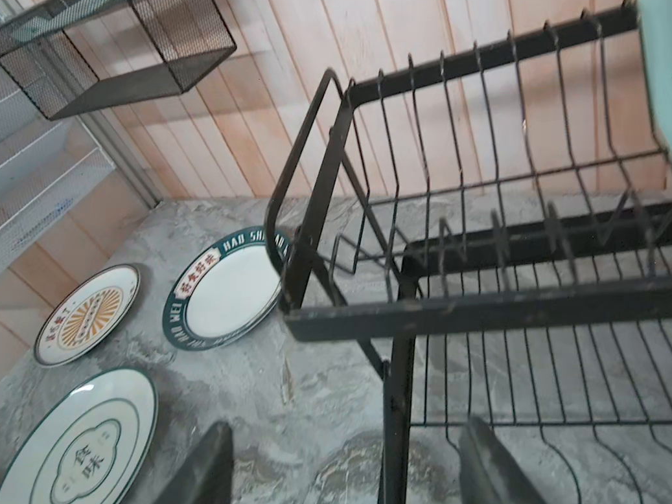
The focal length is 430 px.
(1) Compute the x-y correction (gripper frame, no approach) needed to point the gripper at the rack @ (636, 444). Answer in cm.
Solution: right: 21.0 and down: 19.9
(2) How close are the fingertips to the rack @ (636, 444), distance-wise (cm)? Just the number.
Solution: 32.1
